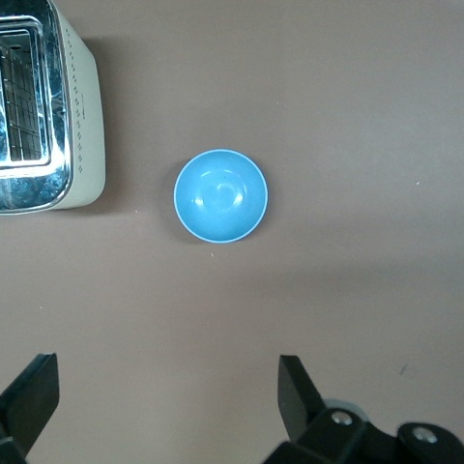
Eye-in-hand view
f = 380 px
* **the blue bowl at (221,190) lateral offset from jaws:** 5.6 cm to the right
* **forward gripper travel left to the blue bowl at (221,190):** 42.0 cm
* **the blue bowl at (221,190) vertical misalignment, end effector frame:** 9.5 cm up
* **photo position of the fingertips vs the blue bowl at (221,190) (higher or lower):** lower
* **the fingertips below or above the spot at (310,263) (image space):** below
